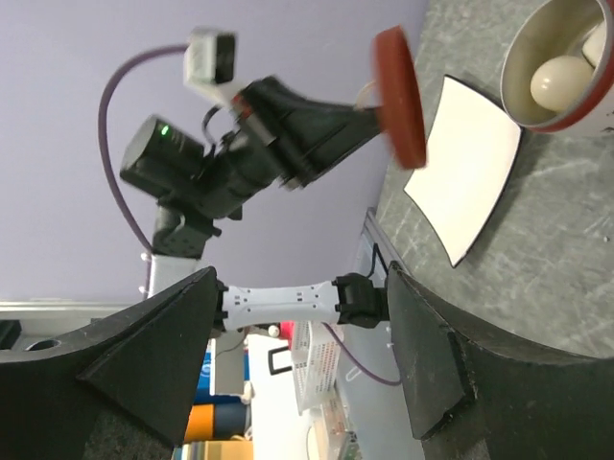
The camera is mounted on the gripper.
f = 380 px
> my fingertips and the red lid at (399, 114), less than 6.9cm apart?
no
